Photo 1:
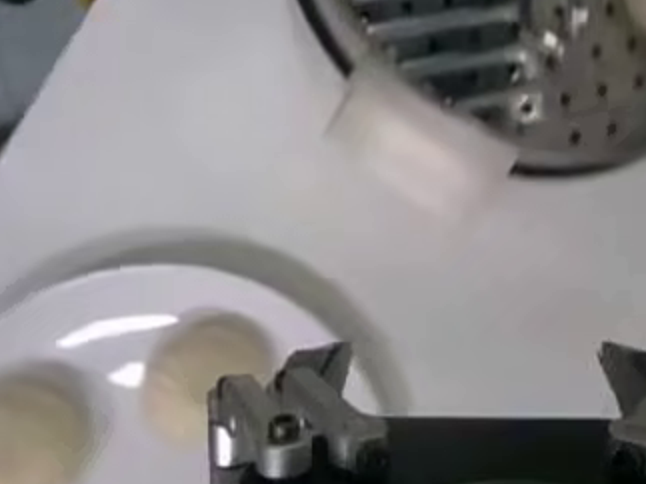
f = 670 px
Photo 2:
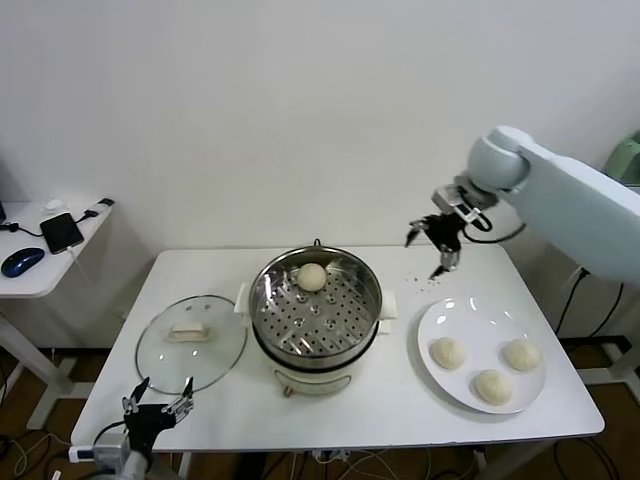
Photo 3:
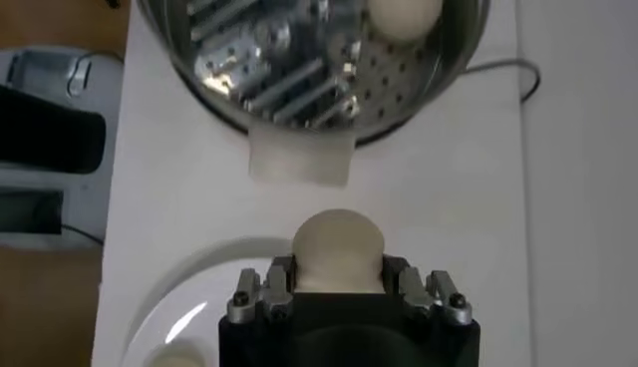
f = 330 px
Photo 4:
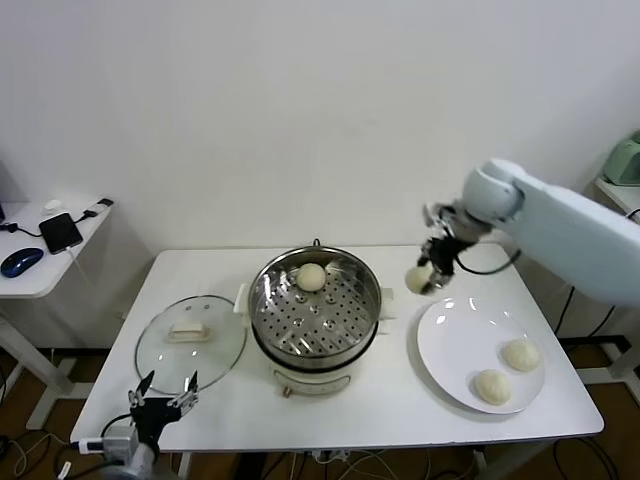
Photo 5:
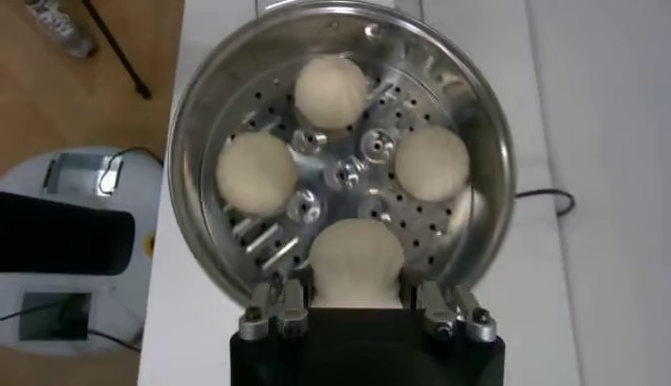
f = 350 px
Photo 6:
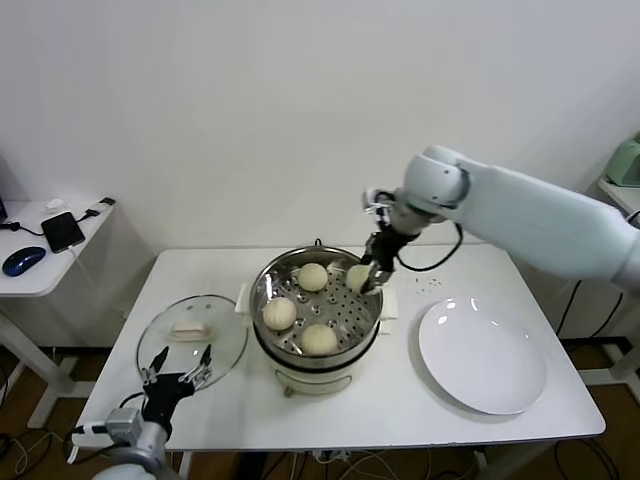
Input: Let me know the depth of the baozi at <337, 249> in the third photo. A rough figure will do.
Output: 9 inches.
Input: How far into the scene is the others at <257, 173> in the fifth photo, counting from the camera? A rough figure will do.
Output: Somewhere near 12 inches.
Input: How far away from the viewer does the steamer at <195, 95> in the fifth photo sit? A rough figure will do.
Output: I'd say 12 inches.
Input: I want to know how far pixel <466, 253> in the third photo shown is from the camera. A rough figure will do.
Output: Around 18 inches.
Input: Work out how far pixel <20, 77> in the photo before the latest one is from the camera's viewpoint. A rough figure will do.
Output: Roughly 51 inches.
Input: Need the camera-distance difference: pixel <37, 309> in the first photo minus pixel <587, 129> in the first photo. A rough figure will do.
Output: 4 inches farther.
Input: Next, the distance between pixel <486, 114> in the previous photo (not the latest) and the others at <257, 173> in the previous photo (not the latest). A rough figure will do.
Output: Estimated: 8 inches.
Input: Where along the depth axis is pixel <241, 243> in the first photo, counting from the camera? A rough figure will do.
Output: 19 inches, roughly.
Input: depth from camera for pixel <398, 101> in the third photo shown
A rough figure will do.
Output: Its depth is about 13 inches.
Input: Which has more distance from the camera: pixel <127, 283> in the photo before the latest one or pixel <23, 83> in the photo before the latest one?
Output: The farther one is pixel <23, 83> in the photo before the latest one.
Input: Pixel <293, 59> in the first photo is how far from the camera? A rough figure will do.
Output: 20 inches, roughly.
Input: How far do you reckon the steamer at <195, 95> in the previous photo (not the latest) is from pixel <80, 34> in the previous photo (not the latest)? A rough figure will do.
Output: 54 inches or so.
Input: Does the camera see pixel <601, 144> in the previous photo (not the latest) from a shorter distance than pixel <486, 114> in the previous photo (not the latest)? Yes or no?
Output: no
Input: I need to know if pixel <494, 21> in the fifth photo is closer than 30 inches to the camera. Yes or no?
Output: yes
